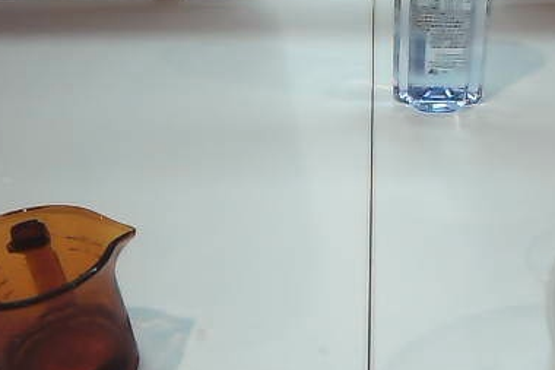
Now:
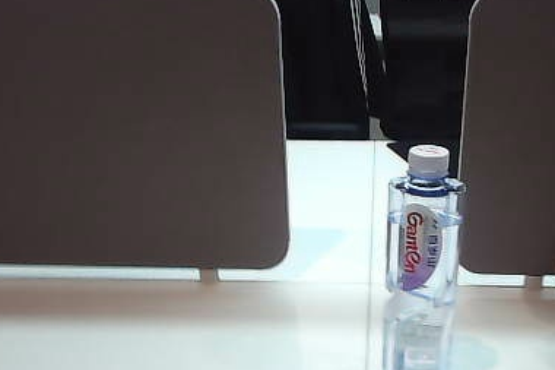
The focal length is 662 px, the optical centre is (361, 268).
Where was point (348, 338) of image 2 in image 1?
[348, 44]
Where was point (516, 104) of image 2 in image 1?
out of view
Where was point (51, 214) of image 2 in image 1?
out of view
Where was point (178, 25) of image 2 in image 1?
out of view
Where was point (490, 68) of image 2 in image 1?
out of view
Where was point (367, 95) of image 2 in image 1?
out of view
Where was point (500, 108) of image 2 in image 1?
out of view
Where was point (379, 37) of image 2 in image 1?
out of view
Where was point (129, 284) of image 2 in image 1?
[66, 1]
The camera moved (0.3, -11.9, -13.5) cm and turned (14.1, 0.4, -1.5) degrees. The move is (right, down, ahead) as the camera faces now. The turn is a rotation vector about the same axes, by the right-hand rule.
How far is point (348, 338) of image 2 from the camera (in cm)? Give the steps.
In image 1: (348, 44)
Lens distortion: small
Without the rotation = (348, 44) rotated by (-14.1, -0.4, 1.5) degrees = (348, 214)
Shift in y = 214 - 338 = -124 px
Pixels from centre = 214 - 268 = -54 px
Depth = (focal length * move down - pixels from centre * move ahead) / shift = (662 * (-11.9) - (-54) * (-13.5)) / (-124) = (-7877.8 - 729) / (-124) = -8606.8 / (-124) = 69.4 cm
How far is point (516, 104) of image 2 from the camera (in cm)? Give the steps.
In image 1: out of view, so can't triangulate
Depth by eye ~ 70.7 cm
